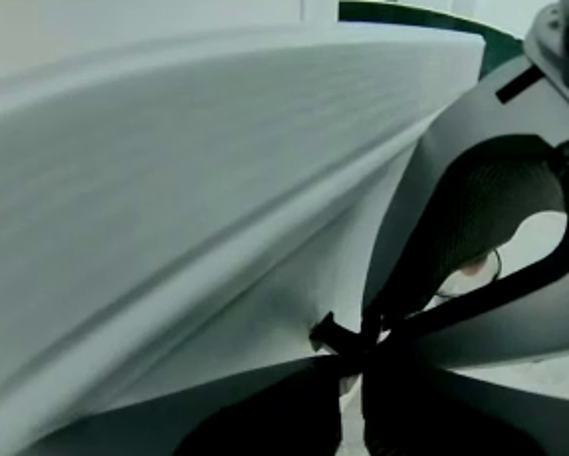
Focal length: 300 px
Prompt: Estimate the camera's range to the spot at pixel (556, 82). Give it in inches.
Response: Close to 2.3 inches.

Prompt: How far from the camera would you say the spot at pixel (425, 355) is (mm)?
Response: 85 millimetres.

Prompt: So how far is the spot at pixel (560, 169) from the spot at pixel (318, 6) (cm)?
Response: Around 22.7 centimetres, point to point.

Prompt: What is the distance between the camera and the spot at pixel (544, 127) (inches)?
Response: Maybe 2.5 inches.

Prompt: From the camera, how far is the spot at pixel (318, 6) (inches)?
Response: That's 8.3 inches.

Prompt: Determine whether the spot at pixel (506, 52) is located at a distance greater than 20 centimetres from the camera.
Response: yep

